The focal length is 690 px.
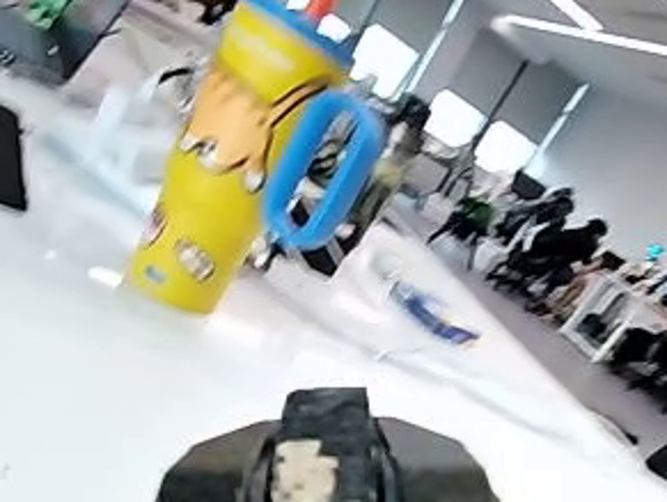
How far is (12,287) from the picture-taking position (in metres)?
0.391

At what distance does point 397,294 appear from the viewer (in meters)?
0.884

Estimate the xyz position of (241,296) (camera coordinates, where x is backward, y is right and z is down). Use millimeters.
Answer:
(-590, -78, 39)

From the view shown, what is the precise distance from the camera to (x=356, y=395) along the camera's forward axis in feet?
0.308

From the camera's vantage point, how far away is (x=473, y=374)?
2.518 ft

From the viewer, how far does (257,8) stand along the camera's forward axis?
0.455 meters

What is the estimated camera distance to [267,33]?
0.453 metres

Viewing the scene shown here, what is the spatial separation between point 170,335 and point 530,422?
0.433 m

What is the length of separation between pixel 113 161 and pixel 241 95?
0.756ft

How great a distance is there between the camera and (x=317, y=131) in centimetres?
45.2

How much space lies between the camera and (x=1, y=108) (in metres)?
0.692

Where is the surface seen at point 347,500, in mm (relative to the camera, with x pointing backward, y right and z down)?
(-69, 1, 26)

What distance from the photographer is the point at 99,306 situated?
42.8cm

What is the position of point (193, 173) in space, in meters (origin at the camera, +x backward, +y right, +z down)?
(-0.471, -0.092, -0.049)

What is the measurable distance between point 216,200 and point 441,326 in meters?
0.432

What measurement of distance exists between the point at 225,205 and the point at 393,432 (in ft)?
1.313
